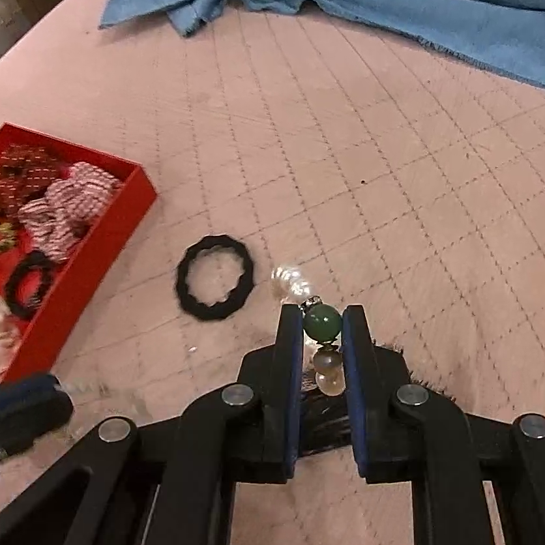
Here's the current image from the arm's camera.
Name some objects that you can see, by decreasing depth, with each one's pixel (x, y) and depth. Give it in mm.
pink checkered scrunchie: [55, 222]; 258 mm
black hair tie: [36, 260]; 252 mm
black hair tie: [237, 297]; 236 mm

